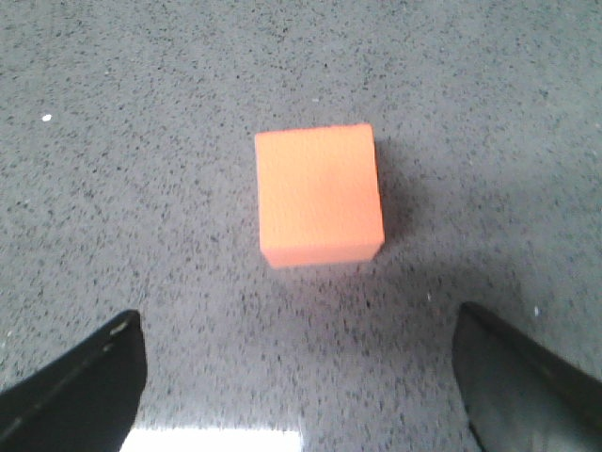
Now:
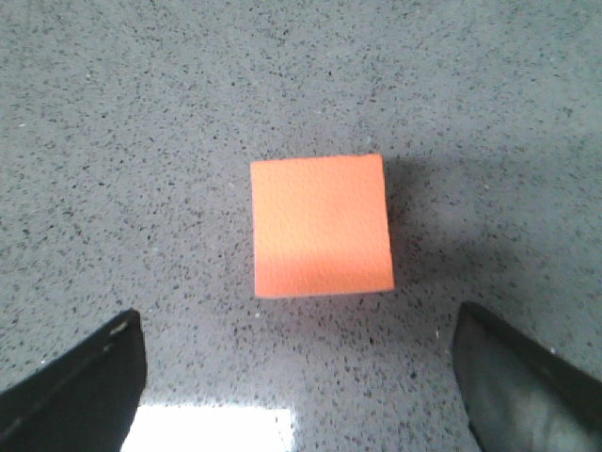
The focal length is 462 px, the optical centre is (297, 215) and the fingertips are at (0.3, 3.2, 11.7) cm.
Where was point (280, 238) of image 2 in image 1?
[282, 199]
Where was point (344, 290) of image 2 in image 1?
[340, 242]
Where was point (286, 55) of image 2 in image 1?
[285, 50]
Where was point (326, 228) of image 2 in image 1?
[322, 189]
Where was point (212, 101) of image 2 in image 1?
[219, 92]
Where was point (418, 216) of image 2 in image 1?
[408, 190]
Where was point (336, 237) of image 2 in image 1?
[331, 197]
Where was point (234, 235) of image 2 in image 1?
[241, 212]
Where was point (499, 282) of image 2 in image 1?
[485, 248]
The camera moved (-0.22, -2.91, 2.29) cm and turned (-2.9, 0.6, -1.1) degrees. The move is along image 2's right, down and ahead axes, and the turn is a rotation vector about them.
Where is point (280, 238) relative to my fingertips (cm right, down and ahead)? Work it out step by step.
Same point in image 1: (282, 199)
Lens distortion: small
Without the rotation = (282, 199) rotated by (2.9, -0.6, 1.1) degrees = (278, 175)
Disparity in y = 175 − 238 = -63 px
Pixels from centre = 175 − 215 = -40 px
Depth = (focal length × move down − pixels from centre × move ahead) ÷ disparity = (462 × (-2.91) − (-40) × 2.29) ÷ (-63) = (-1344.42 − (-91.6)) ÷ (-63) = -1252.82 ÷ (-63) = 19.9 cm
Right of the camera = (x − centre x) × depth ÷ focal length = (280 − 297) × 19.9 ÷ 462 = -0.7 cm
Down from the camera = (y − centre y) × depth ÷ focal length = (238 − 215) × 19.9 ÷ 462 = 1.0 cm
Offset = (right, down, depth) − fingertips = (-0.7, 1.0, 19.9) − (0.3, 3.2, 11.7) = (-1.0, -2.2, 8.2) cm
Between the fingers? no
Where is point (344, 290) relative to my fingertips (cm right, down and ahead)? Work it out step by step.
Same point in image 1: (340, 242)
Lens distortion: small
Without the rotation = (340, 242) rotated by (2.9, -0.6, 1.1) degrees = (335, 219)
Disparity in y = 219 − 290 = -71 px
Pixels from centre = 219 − 215 = 4 px
Depth = (focal length × move down − pixels from centre × move ahead) ÷ disparity = (462 × (-2.91) − 4 × 2.29) ÷ (-71) = (-1344.42 − 9.16) ÷ (-71) = -1353.58 ÷ (-71) = 19.1 cm
Right of the camera = (x − centre x) × depth ÷ focal length = (344 − 297) × 19.1 ÷ 462 = 1.9 cm
Down from the camera = (y − centre y) × depth ÷ focal length = (290 − 215) × 19.1 ÷ 462 = 3.1 cm
Offset = (right, down, depth) − fingertips = (1.9, 3.1, 19.1) − (0.3, 3.2, 11.7) = (1.6, -0.1, 7.4) cm
Between the fingers? no
